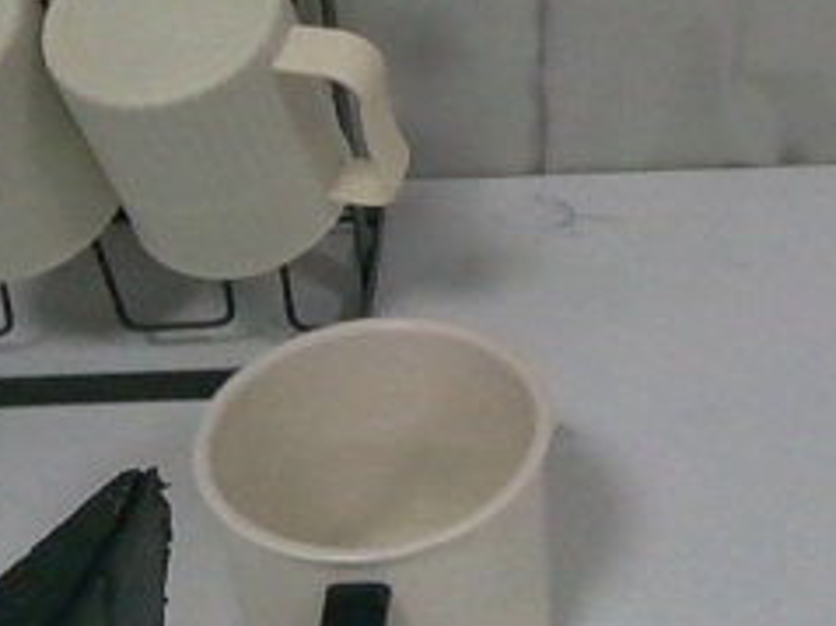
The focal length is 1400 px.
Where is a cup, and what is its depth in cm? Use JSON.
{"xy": [372, 456], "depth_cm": 43.1}
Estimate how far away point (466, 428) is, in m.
0.418
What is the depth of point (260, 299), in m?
0.550
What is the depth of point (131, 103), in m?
0.410
